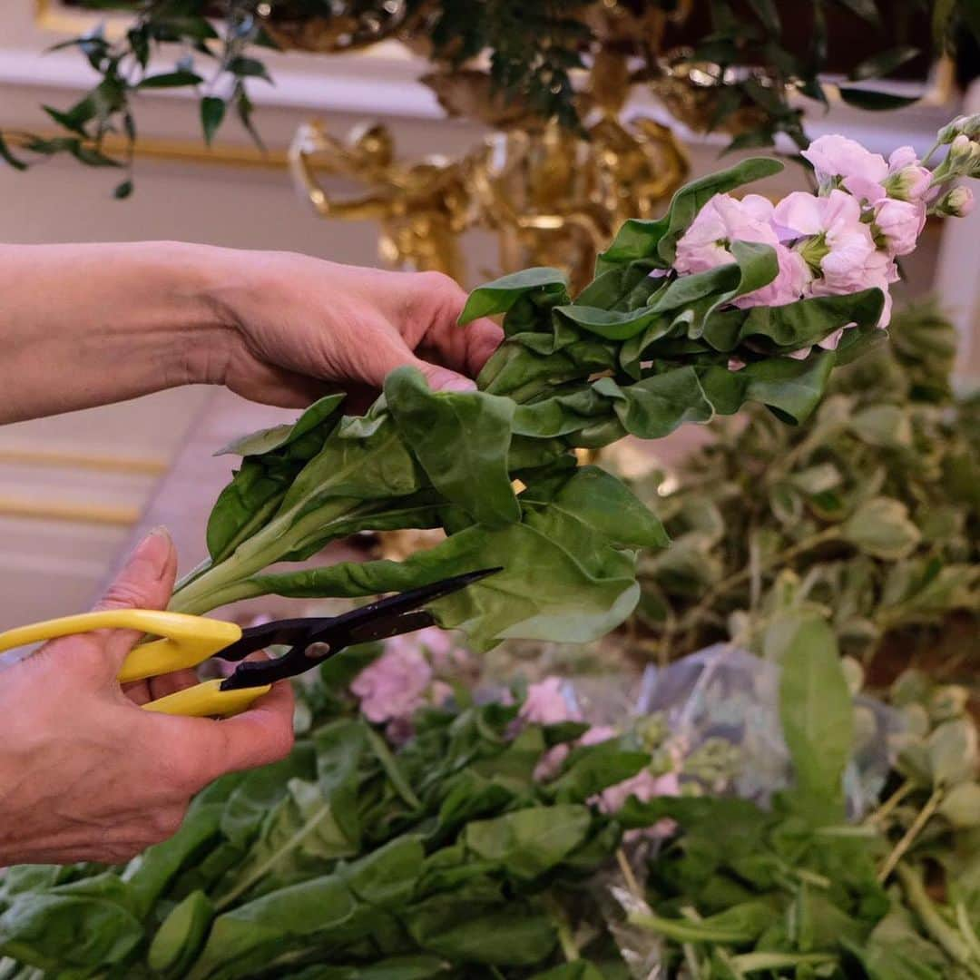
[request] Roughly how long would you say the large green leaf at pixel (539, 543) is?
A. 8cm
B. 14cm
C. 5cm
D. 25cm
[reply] B
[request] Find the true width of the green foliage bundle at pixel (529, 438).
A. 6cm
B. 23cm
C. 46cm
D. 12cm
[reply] D
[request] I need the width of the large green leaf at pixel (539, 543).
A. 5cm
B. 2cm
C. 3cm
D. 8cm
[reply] A
